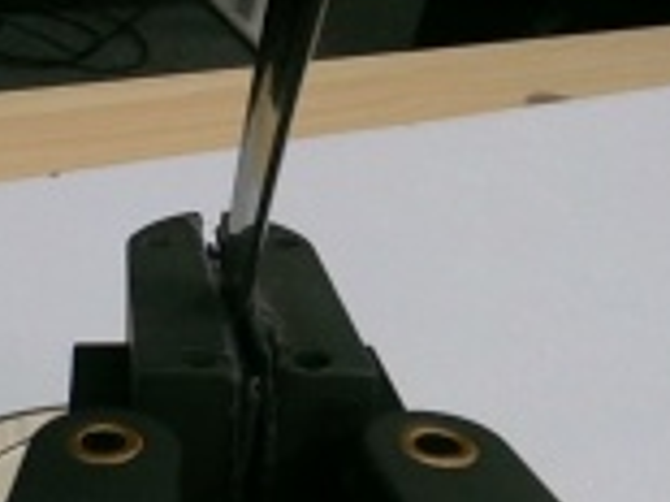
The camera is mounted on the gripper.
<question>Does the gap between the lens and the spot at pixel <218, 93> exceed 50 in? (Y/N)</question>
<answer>N</answer>
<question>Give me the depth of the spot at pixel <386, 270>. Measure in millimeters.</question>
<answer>The distance between the lens and the spot at pixel <386, 270> is 404 mm.</answer>
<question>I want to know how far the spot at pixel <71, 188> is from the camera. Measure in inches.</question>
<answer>The spot at pixel <71, 188> sits 14.9 in from the camera.</answer>
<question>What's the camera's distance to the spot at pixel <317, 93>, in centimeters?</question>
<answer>Measured from the camera, the spot at pixel <317, 93> is 54.1 cm away.</answer>
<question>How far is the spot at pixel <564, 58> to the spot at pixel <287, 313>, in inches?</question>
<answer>The actual distance between the spot at pixel <564, 58> and the spot at pixel <287, 313> is close to 24.3 in.</answer>
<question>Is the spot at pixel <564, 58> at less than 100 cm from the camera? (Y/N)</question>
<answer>Y</answer>
